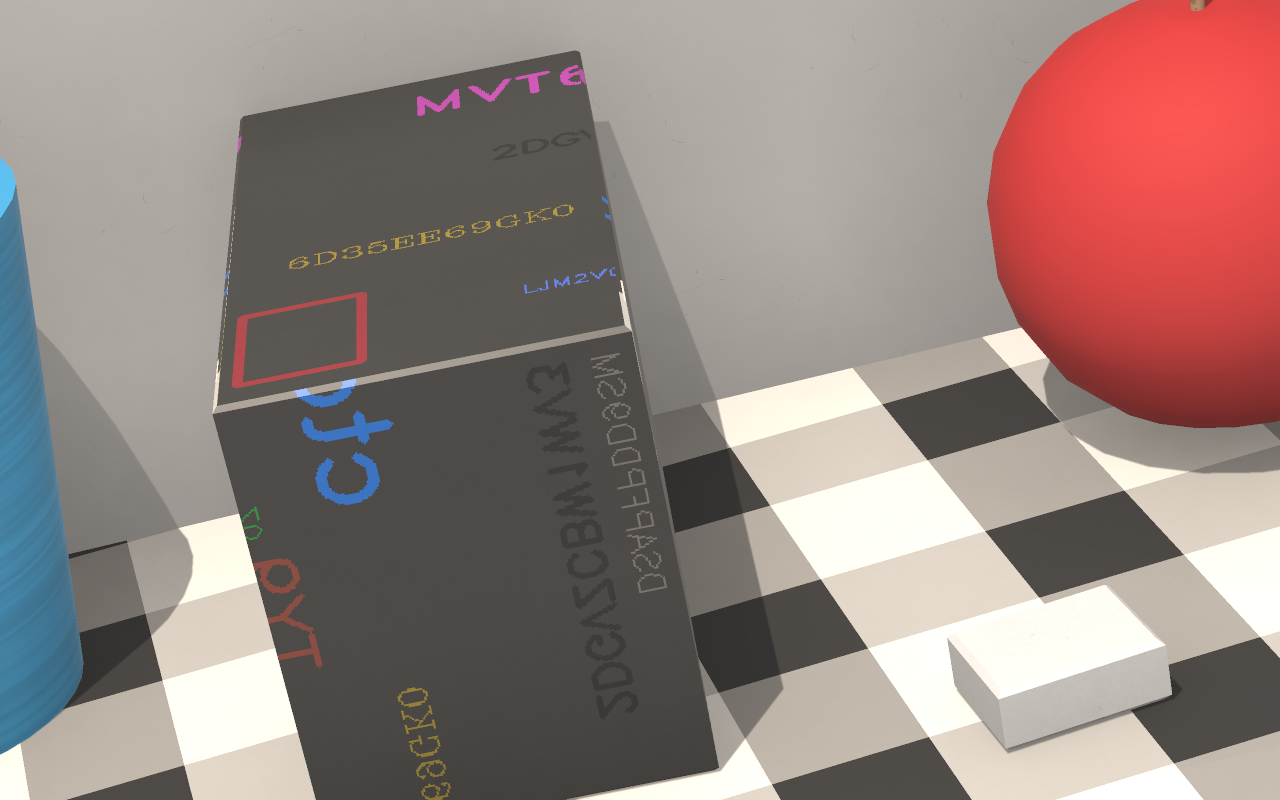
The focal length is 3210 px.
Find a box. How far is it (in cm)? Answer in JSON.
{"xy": [453, 447], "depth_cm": 47.9}
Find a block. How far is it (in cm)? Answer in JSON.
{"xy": [1059, 666], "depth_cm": 49.6}
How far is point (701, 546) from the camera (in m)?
0.573
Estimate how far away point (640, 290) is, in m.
0.612
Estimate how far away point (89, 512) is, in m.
0.612
